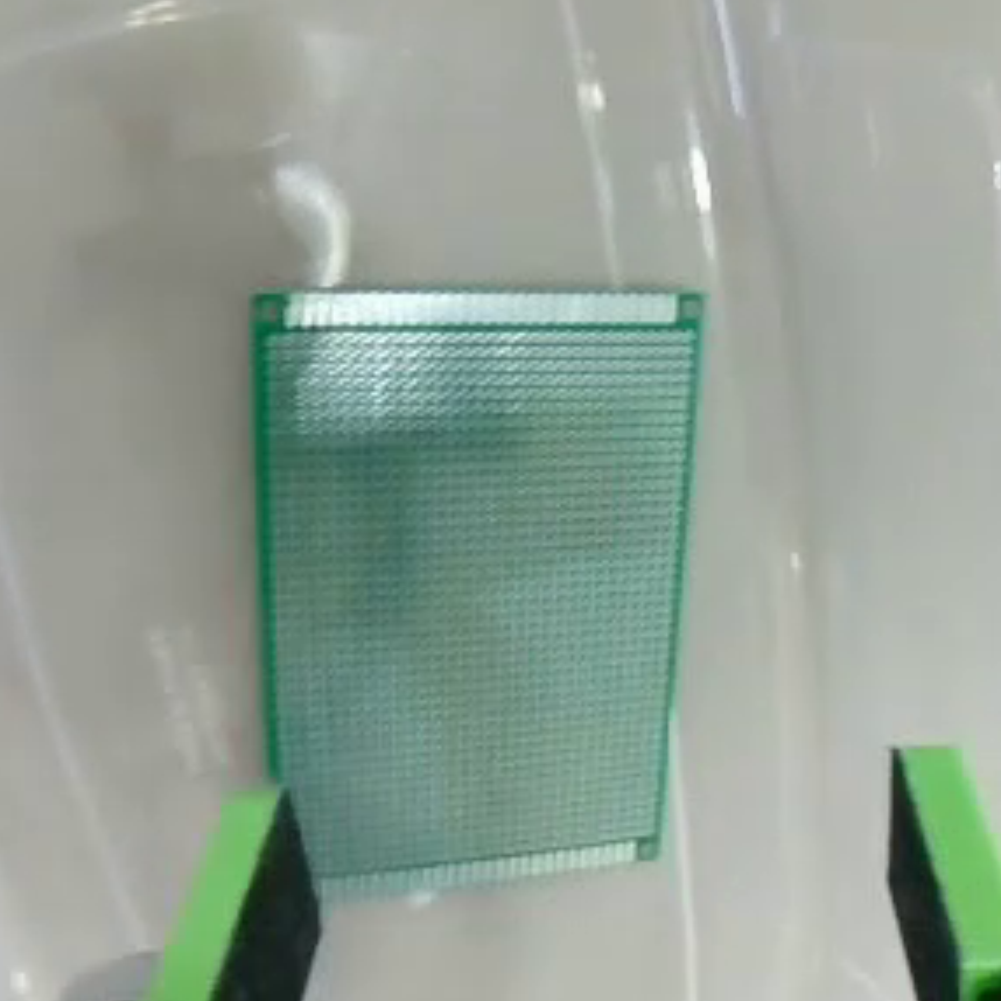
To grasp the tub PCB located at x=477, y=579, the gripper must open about 8 centimetres.
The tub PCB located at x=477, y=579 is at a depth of 23 centimetres.
